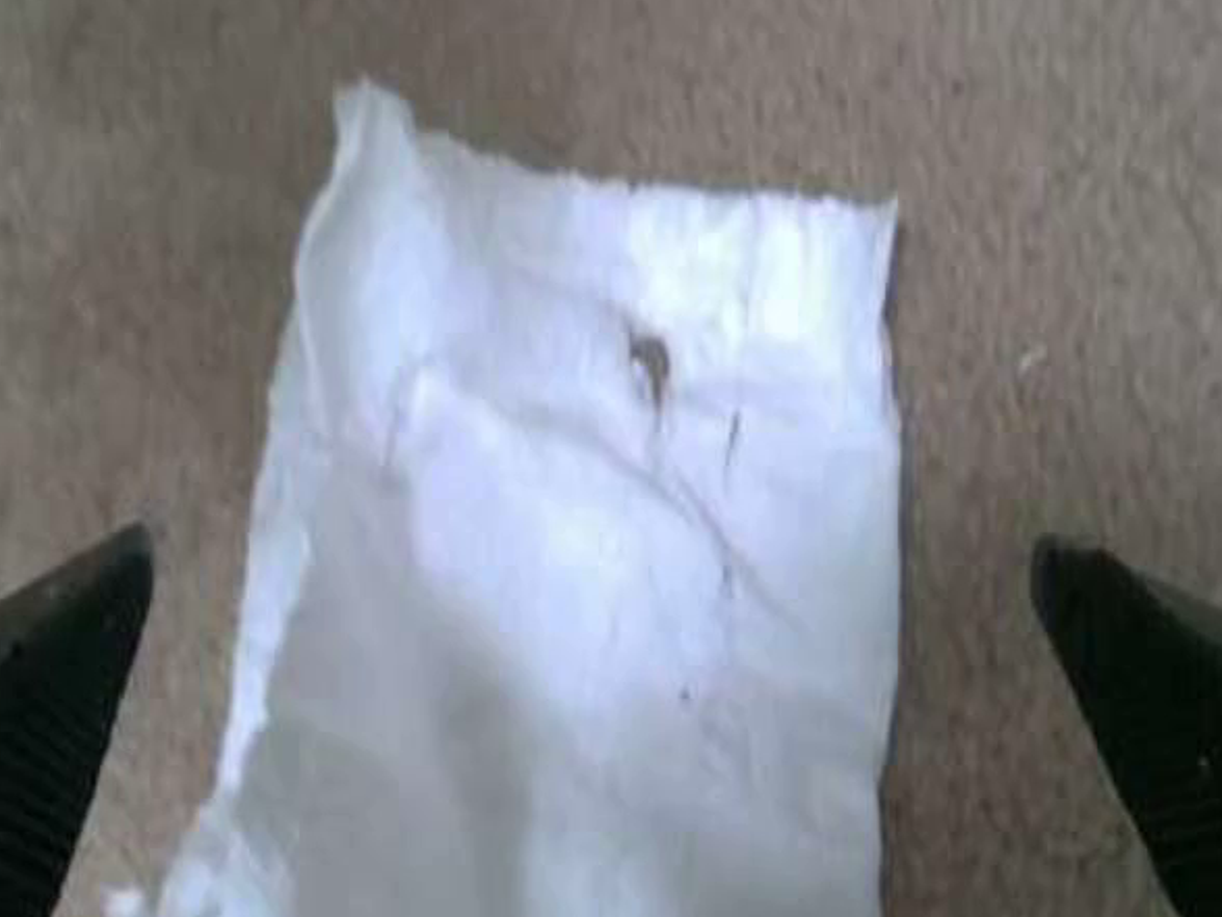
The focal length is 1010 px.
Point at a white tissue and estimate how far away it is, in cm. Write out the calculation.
Position in the image: (543, 799)
Edges: (242, 613), (882, 760)
Span in pixels = sqrt((882 - 242)^2 + (760 - 613)^2) = 657 px
Real span ≈ 9.7 cm
Distance from the camera = focal length * real span / span in pixels = 1010 * 9.7 / 657 = 14.9 cm
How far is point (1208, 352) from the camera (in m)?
0.155
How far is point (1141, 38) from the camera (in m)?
0.165
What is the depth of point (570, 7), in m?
0.182
